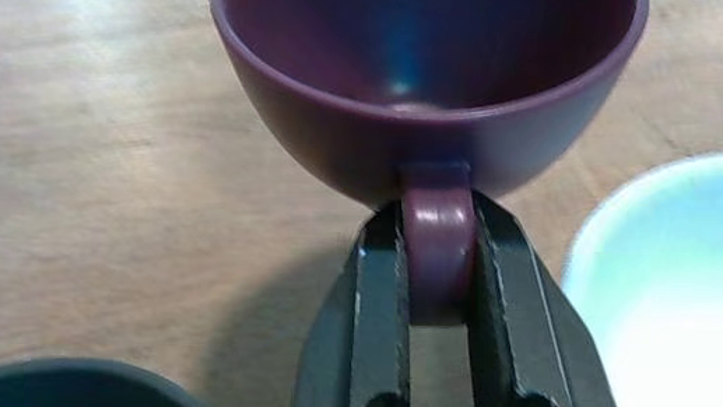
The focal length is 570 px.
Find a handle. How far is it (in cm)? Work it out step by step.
Pixel: (439, 211)
Endpoints: (438, 164), (438, 323)
Span in pixels = 323 - 164 = 159 px
Real span ≈ 2.6 cm
Depth = focal length × real span / span in pixels = 570 × 2.6 / 159 = 9.3 cm
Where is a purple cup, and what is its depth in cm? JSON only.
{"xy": [427, 37], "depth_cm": 17.1}
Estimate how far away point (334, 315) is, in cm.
7.7
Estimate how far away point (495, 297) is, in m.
0.08
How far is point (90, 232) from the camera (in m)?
0.21
